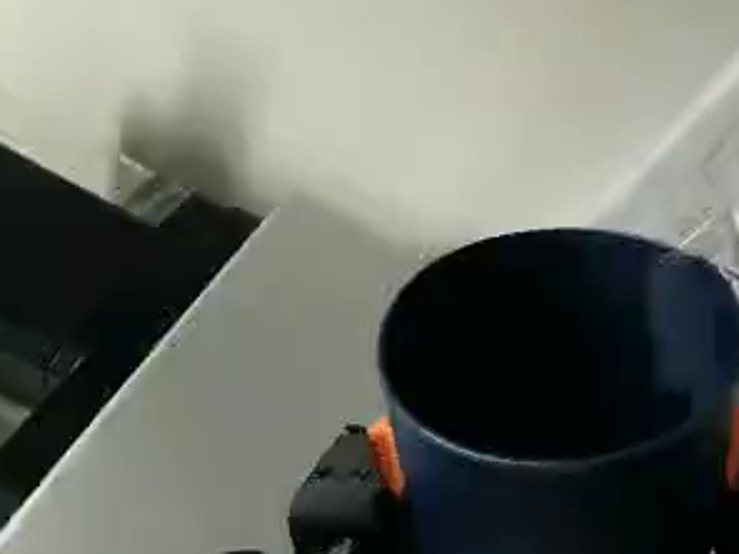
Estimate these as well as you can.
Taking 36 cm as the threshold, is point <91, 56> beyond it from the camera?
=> yes
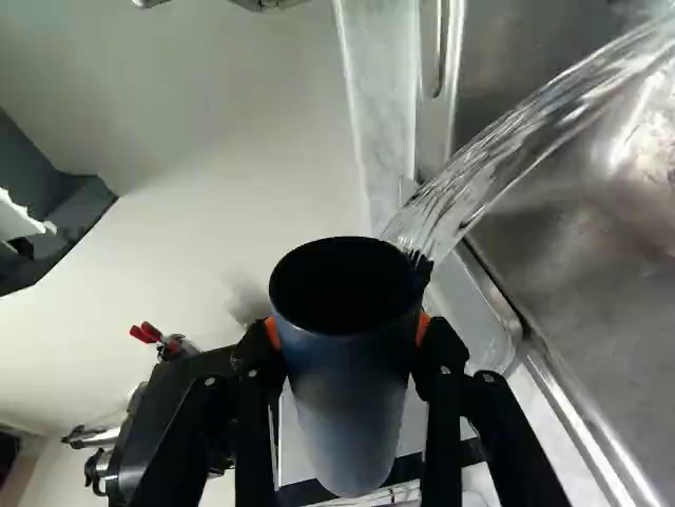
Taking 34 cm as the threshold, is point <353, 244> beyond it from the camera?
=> no
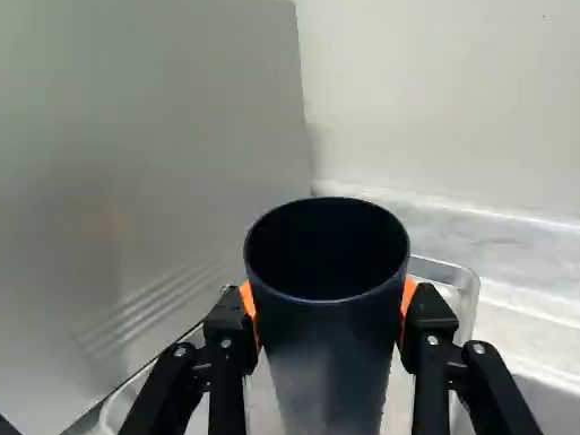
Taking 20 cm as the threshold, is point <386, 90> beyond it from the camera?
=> yes
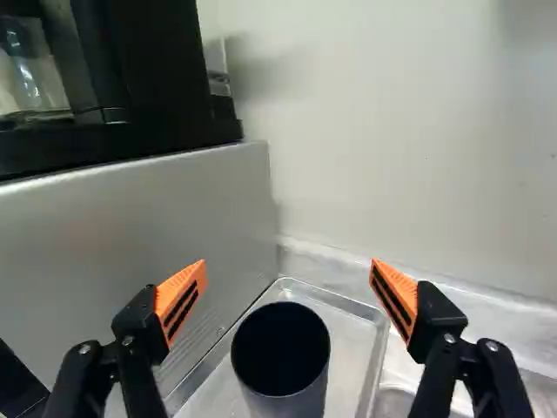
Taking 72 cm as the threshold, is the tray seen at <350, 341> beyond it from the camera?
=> no
